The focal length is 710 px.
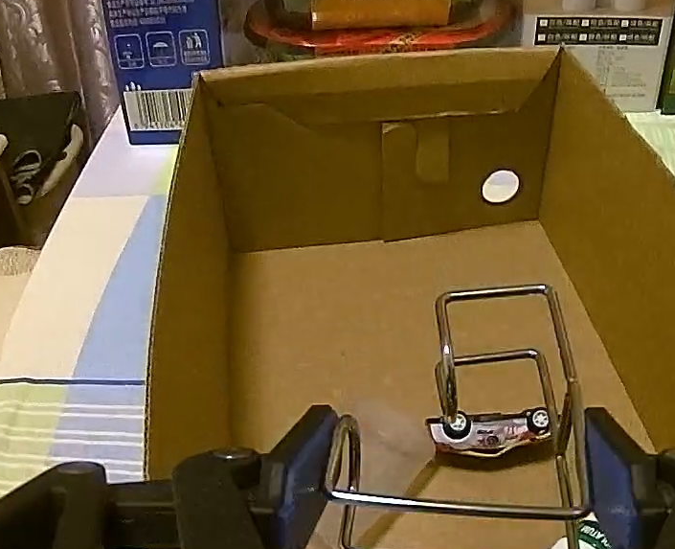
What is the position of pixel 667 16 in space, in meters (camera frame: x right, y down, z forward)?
(0.263, -0.211, 0.510)

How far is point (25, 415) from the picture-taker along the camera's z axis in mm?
372

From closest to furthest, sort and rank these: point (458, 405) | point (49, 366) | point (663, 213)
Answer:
point (663, 213)
point (458, 405)
point (49, 366)

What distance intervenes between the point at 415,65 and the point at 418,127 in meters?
0.039

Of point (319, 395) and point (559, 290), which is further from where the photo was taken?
point (559, 290)

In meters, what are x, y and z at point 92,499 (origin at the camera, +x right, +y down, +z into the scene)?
(-0.034, 0.030, 0.089)

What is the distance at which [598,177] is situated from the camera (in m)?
0.358

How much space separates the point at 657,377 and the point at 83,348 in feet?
1.043

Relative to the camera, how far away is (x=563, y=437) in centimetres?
33.1

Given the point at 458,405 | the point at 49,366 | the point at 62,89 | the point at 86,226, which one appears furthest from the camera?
the point at 62,89

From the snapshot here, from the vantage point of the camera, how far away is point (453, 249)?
45.0 centimetres

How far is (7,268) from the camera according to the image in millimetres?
890

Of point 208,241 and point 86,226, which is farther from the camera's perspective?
point 86,226

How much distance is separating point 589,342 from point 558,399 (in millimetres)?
46

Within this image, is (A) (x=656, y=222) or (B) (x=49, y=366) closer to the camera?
(A) (x=656, y=222)

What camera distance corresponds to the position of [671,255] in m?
0.289

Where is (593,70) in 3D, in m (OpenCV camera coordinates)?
(0.206, -0.168, 0.543)

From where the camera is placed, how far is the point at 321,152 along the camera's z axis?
1.359 feet

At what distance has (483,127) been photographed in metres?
0.410

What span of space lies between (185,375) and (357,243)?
21.1 centimetres

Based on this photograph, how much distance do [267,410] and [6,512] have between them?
0.285 meters

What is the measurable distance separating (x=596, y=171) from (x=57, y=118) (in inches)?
56.33

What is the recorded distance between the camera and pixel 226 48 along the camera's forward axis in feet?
1.693
